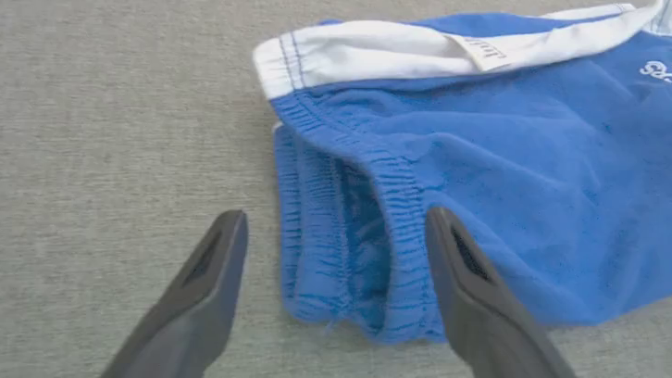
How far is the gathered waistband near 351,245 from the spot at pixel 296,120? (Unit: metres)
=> Straight line: 0.049 metres.
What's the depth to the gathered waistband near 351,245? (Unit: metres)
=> The gathered waistband near 351,245 sits about 0.151 metres away.
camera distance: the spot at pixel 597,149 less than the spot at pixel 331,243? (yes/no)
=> no
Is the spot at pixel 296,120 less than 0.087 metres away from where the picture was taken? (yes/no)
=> no
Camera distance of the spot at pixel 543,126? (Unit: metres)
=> It's roughly 0.189 metres from the lens.
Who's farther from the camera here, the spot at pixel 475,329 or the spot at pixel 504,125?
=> The spot at pixel 504,125 is farther.
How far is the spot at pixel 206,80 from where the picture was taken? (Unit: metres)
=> About 0.204 metres from the camera.
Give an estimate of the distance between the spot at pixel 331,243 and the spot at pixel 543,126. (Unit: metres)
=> I'd say 0.105 metres.
